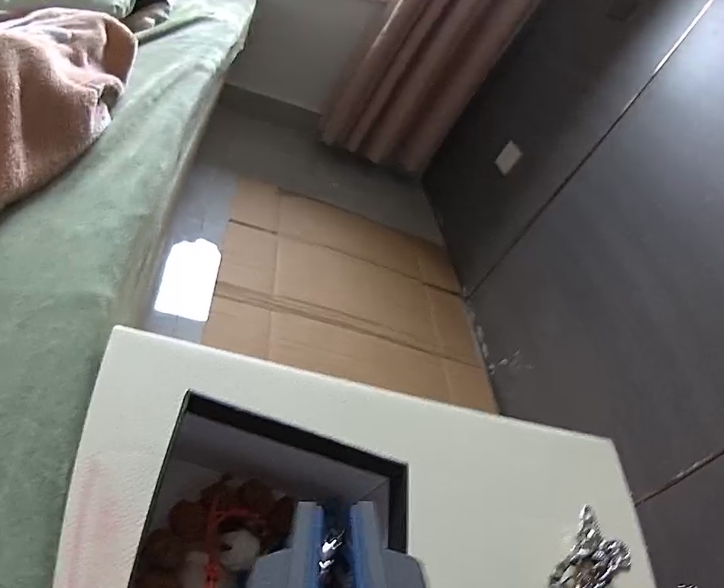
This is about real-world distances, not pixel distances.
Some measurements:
> Kindly provide the distance between point (537, 235) and point (299, 367). A rough figure will do.
67 centimeters
> Point (178, 371) — depth? A rough figure will do.
24 centimeters
> What's nearer the camera in this picture, point (537, 235) or point (299, 367)?
point (299, 367)
> Compute the depth of point (122, 316) in camera coordinates. A rough figure will do.
31 centimeters
